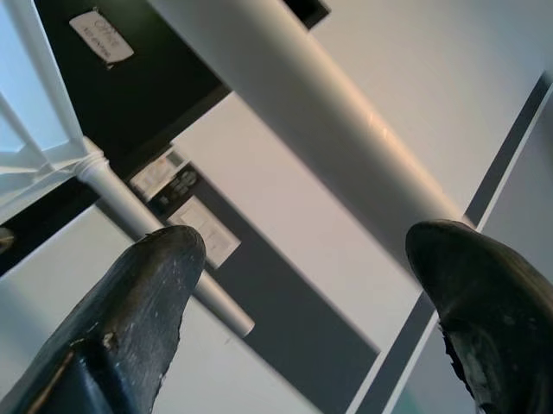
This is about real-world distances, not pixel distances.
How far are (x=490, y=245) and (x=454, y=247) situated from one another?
0.036ft

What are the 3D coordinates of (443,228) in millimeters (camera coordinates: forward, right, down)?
(87, 42, 7)

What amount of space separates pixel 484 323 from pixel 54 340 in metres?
0.079

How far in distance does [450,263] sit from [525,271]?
0.065 ft

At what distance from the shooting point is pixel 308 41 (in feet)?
0.413

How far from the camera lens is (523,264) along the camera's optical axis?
0.214ft

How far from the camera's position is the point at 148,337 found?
0.066m

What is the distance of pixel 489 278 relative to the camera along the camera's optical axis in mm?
69

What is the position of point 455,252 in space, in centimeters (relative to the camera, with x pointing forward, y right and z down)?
(8.1, 4.2, 1.2)

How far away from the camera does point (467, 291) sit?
75 mm

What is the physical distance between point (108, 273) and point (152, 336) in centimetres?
1.5

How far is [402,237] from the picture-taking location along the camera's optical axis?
0.124 meters

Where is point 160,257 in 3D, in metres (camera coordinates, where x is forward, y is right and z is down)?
(0.071, -0.024, 0.011)

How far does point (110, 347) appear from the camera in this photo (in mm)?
55

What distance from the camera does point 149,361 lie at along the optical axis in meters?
0.068

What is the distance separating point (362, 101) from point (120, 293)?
0.104 metres

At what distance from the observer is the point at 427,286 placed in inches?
3.61
